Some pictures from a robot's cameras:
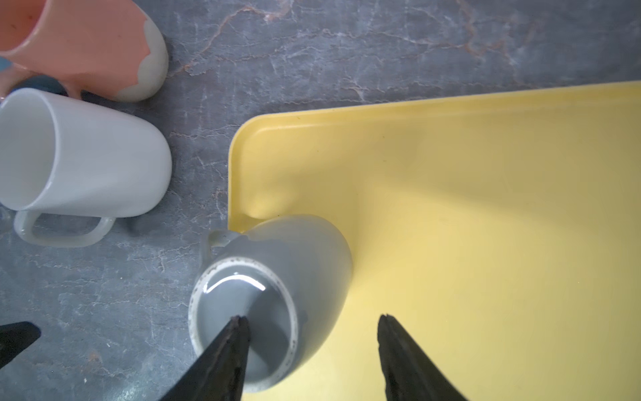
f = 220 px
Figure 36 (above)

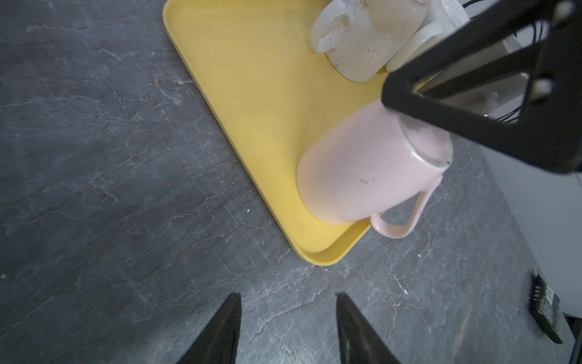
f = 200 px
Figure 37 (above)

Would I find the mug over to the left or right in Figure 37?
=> right
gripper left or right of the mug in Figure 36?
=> right
